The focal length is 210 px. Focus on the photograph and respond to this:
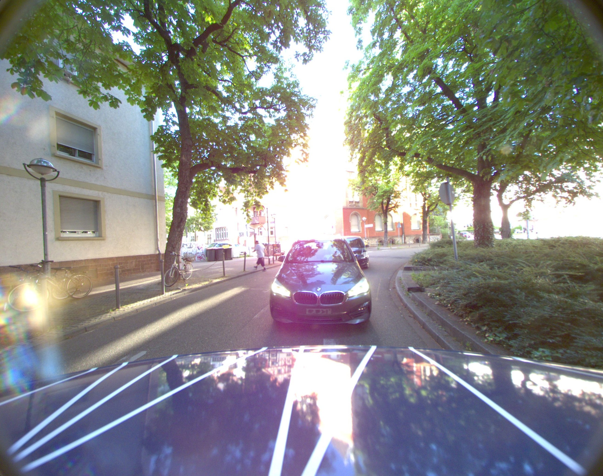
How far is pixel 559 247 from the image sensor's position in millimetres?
6763

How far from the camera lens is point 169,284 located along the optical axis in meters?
7.81

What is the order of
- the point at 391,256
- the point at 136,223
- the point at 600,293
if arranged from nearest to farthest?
the point at 600,293 → the point at 136,223 → the point at 391,256

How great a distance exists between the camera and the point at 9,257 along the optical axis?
654cm

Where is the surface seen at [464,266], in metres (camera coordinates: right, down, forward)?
(3.97, 0.63, 5.20)

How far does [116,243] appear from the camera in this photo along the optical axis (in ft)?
30.6

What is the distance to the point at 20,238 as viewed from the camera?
6761 millimetres

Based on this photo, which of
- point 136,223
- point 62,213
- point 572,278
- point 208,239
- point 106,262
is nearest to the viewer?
point 572,278

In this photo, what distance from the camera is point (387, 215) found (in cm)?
2622

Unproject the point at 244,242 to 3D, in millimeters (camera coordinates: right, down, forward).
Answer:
(-11806, 427, 43113)

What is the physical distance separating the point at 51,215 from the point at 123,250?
8.67ft

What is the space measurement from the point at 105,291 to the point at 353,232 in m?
24.5

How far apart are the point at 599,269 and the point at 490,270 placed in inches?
50.0

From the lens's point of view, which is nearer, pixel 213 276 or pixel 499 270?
pixel 499 270

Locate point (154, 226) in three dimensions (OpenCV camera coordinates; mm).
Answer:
(-7653, -723, 10918)

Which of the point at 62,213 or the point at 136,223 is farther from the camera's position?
the point at 136,223

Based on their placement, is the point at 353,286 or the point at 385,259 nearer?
the point at 353,286

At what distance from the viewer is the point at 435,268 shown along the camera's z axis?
8177mm

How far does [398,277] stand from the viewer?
7955 mm

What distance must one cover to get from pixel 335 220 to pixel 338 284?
24.3 metres

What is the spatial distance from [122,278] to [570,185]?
25.4 metres

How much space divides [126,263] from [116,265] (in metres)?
0.40

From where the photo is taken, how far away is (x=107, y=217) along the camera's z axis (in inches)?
357
